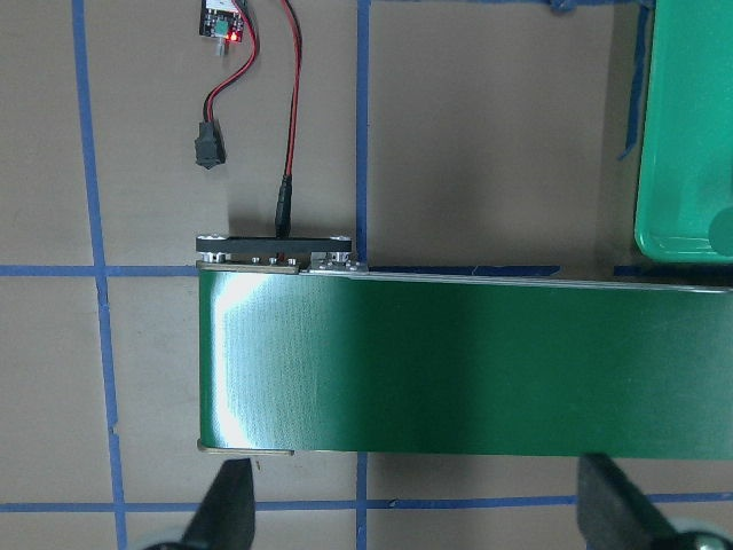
Operator: What's the range from the camera to the surface at (105,376)?
Robot: Close to 51 centimetres.
Operator: I need the actual distance from the surface at (333,334) to the surface at (701,327), not the on-screen one.
Robot: Straight line: 30 centimetres.
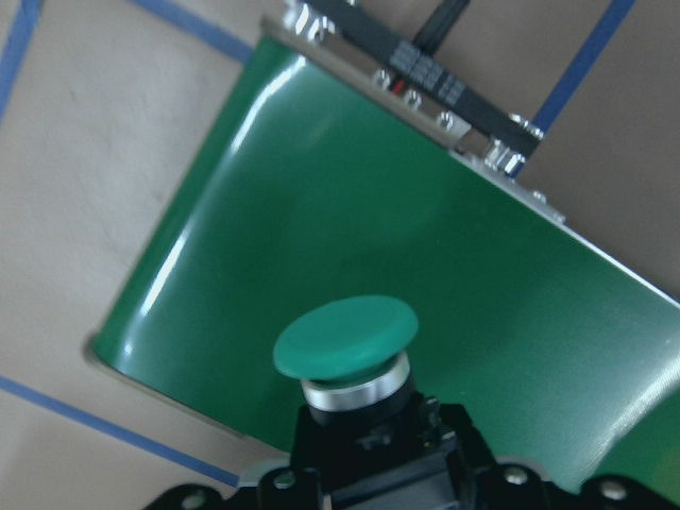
Operator: What's the range from the camera to the surface at (492,385)?
Robot: Close to 21 centimetres.
Operator: I need the actual distance from the surface at (492,385) to the surface at (145,306), not the on-screen one.
Robot: Straight line: 15 centimetres.
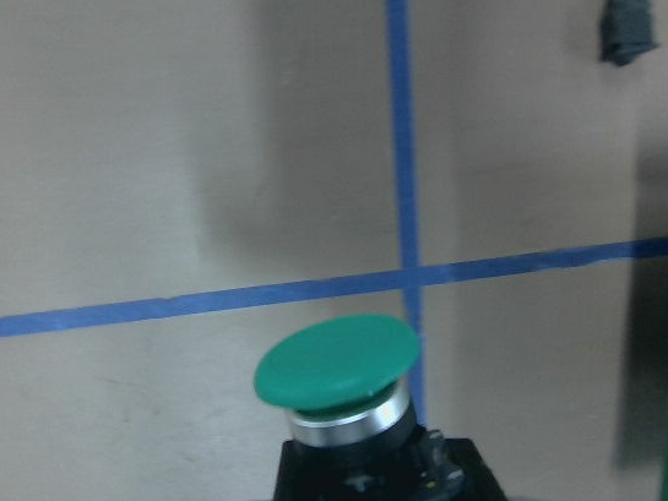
Operator: What's the range from the camera to the surface at (508,130)?
Robot: Close to 28 centimetres.
Operator: I need the actual distance from the surface at (508,130) to the surface at (85,353), not the on-screen one.
Robot: Straight line: 23 centimetres.
